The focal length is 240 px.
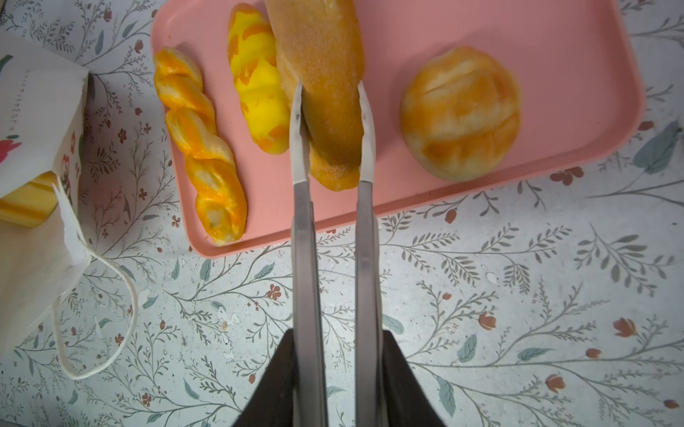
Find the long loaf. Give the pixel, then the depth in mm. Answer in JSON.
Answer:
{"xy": [325, 56], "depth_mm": 147}

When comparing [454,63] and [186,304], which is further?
[186,304]

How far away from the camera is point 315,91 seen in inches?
5.79

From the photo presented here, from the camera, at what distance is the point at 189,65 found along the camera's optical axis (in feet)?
0.806

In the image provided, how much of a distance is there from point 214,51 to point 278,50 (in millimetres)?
148

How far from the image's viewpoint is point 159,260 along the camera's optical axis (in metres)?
0.288

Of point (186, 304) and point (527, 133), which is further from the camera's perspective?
point (186, 304)

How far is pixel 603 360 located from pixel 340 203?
0.214 metres

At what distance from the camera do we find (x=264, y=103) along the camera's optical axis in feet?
0.655

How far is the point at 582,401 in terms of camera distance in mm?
167

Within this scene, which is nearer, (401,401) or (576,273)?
(401,401)

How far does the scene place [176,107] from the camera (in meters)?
0.238

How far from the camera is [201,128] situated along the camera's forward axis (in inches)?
9.18

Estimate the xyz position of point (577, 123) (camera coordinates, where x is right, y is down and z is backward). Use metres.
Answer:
(0.164, -0.054, -0.164)

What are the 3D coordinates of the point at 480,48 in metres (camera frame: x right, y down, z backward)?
(0.107, -0.113, -0.180)

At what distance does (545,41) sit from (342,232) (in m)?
0.201

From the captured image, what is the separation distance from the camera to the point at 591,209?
0.165 meters

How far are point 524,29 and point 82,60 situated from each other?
1.697 ft

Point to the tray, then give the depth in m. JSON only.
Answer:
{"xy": [555, 36], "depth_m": 0.166}
